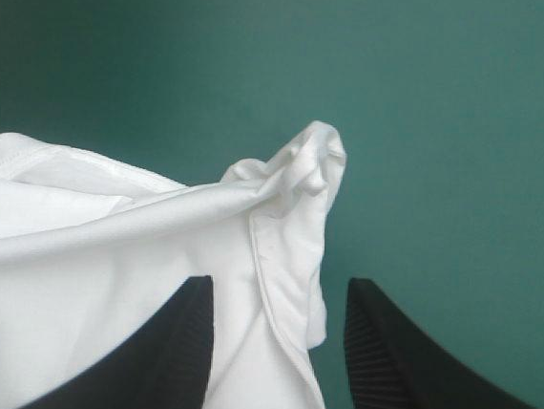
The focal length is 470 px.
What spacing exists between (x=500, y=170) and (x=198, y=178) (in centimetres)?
16.8

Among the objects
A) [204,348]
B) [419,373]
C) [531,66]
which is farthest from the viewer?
[531,66]

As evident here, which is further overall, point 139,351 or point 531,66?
point 531,66

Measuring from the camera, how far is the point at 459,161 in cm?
26.1

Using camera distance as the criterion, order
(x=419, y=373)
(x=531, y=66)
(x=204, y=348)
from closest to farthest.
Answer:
(x=419, y=373), (x=204, y=348), (x=531, y=66)

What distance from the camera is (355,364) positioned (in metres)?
0.11

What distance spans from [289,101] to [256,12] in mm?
56

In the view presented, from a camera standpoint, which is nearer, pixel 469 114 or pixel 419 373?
pixel 419 373

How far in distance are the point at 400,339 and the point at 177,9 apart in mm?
243

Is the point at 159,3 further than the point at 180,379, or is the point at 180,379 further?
the point at 159,3

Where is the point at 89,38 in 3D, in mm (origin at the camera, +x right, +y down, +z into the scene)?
(-106, -96, 273)

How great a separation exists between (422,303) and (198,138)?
15.5 centimetres

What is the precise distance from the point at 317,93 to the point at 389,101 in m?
0.04

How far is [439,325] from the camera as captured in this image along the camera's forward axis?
0.26 metres

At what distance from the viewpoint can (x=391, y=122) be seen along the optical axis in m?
0.26

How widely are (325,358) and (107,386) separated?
20.7 centimetres

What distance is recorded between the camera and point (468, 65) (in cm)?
26.1

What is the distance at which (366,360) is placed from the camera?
100 mm

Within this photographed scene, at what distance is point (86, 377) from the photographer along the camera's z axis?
7.4 cm

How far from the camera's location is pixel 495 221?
260mm

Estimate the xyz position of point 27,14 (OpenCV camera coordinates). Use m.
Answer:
(-0.143, -0.111, 0.276)

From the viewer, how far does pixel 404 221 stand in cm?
26.2

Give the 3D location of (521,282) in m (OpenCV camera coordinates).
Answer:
(0.136, 0.042, 0.260)
